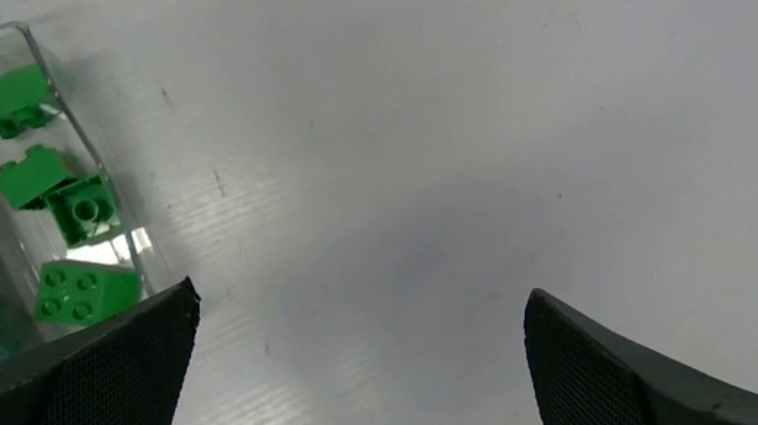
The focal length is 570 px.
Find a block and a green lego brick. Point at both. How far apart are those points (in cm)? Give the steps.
Block: at (24, 182), depth ≈ 29.0 cm
Green lego brick: at (0, 106), depth ≈ 28.8 cm
Gap in the image plane ≈ 4.0 cm
Depth gap = 29.0 − 28.8 = 0.2 cm
Total distance = √(gap in the image plane² + depth gap²) = √(4.0² + 0.2²) = 4.0 cm
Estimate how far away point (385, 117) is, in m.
0.350
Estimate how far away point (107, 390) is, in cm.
10.2
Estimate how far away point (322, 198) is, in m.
0.346
